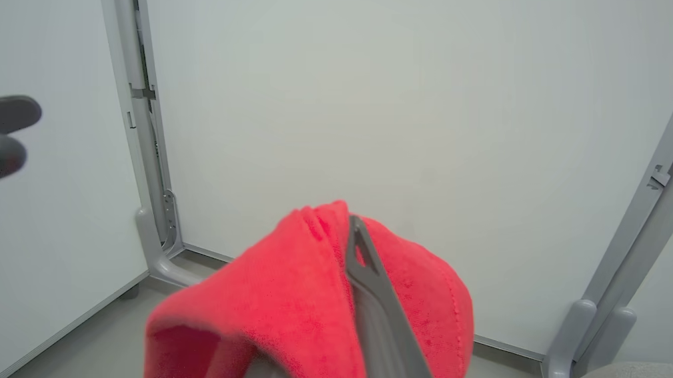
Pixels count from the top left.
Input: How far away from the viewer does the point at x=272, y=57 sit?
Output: I'd say 27.1 inches.
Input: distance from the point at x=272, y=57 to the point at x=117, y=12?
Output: The distance is about 12.8 inches.
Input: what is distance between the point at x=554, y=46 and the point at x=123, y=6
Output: I get 31.6 inches.
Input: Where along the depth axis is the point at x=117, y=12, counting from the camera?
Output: Roughly 26.2 inches.
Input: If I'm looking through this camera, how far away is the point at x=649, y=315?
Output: It's 23.1 inches away.
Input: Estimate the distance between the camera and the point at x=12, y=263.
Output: 21.0 inches or so.
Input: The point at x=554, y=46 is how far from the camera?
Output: About 20.6 inches from the camera.
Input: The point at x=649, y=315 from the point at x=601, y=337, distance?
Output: About 3.7 inches, straight-line.
